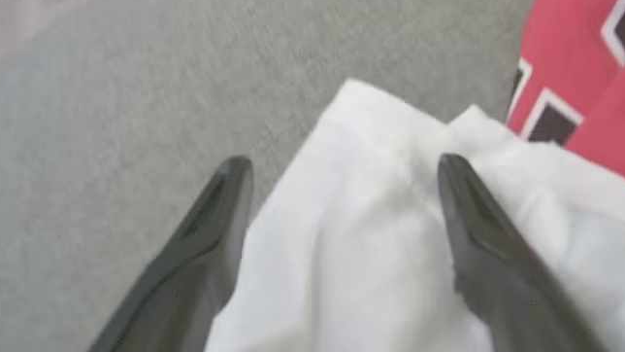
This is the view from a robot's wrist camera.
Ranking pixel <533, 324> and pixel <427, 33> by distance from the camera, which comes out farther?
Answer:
pixel <427, 33>
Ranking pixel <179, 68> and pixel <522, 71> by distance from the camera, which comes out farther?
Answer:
pixel <179, 68>
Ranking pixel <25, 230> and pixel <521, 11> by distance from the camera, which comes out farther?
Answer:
pixel <25, 230>
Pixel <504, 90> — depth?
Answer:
5.0 inches
